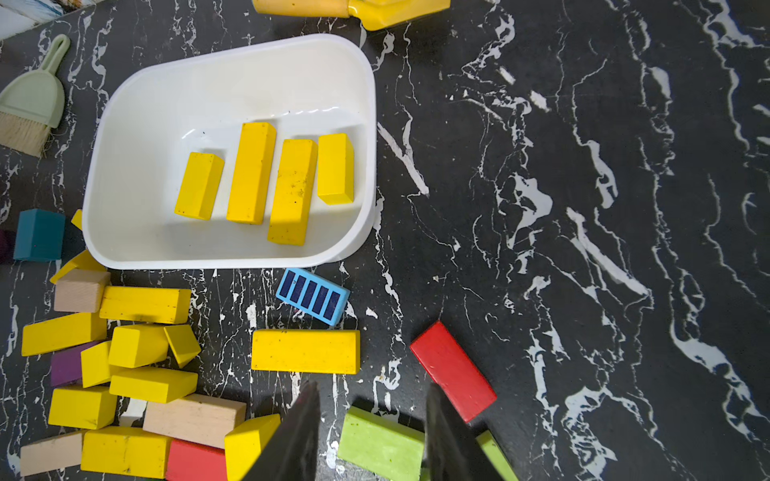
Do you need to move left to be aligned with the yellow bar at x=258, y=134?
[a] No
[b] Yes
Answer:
b
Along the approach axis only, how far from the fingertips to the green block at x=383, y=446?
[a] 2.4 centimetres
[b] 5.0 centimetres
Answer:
b
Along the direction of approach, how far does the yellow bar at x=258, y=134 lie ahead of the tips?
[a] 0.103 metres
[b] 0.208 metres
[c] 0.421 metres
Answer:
b
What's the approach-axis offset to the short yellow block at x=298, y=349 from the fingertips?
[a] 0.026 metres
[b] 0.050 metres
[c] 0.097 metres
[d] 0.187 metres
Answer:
c
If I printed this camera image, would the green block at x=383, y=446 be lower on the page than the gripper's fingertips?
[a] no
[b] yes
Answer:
b
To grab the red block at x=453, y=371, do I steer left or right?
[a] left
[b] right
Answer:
b
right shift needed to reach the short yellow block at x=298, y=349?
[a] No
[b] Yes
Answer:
a
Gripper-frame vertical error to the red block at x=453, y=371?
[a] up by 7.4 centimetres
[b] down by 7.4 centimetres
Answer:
b
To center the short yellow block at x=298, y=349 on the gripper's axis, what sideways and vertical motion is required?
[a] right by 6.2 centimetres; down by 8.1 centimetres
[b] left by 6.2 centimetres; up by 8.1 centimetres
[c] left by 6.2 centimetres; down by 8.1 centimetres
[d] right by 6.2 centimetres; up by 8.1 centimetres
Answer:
c
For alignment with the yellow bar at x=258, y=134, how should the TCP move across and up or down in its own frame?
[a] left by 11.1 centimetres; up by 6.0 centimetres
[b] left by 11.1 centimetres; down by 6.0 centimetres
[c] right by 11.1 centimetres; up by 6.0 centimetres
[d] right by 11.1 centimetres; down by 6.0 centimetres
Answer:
a
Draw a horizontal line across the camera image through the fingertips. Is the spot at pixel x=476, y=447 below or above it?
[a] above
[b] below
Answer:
b
